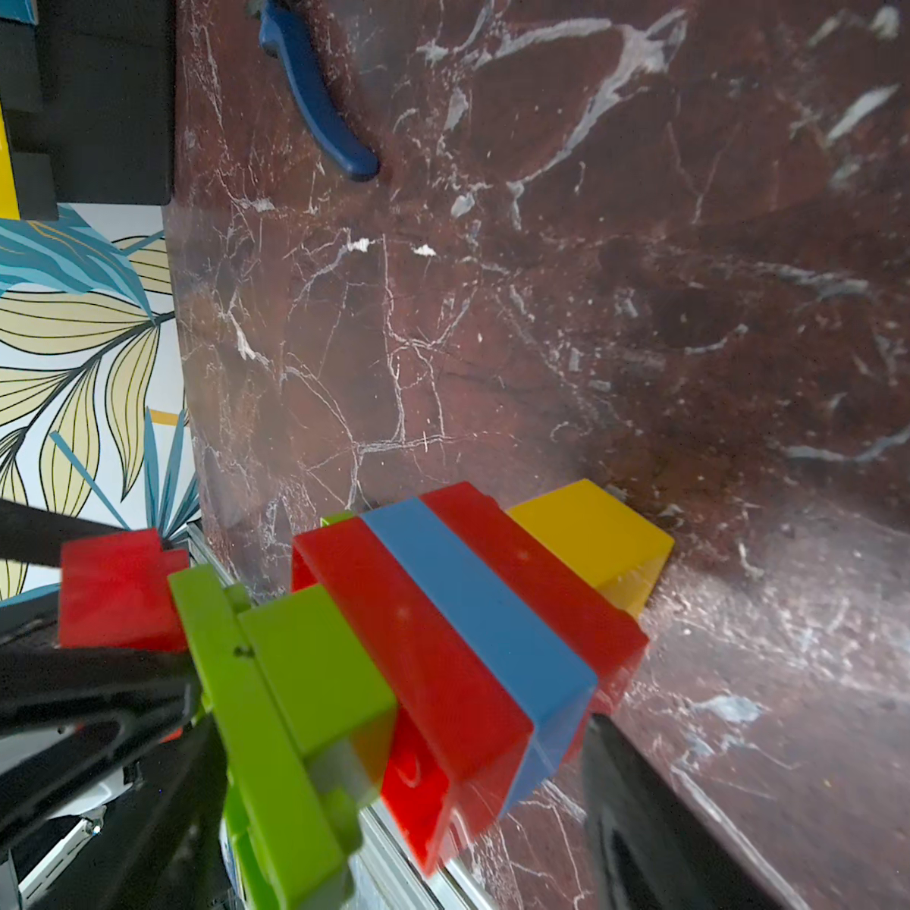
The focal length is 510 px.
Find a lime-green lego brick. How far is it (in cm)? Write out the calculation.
Pixel: (330, 690)
Endpoints: (283, 719), (378, 672)
Apparent span = sqrt((378 - 283)^2 + (719 - 672)^2) = 106 px
True span: about 1.9 cm
Distance from the camera = focal length * true span / apparent span = 510 * 1.9 / 106 = 9.1 cm
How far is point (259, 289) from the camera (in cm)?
37.7
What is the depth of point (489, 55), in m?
0.176
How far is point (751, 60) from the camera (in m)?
0.117
